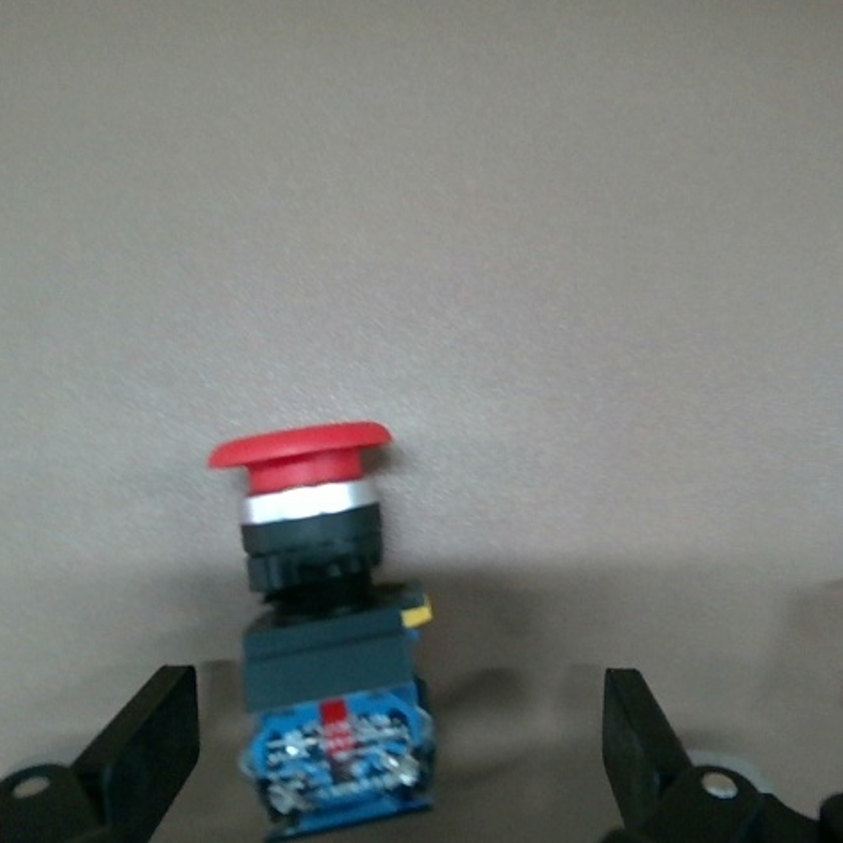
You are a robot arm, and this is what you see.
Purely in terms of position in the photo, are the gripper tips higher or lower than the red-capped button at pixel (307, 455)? In the photo, the gripper tips appear lower than the red-capped button at pixel (307, 455).
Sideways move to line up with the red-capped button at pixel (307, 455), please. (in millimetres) About 18 mm to the left.
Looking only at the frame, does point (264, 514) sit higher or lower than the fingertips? Point (264, 514) is higher in the frame.
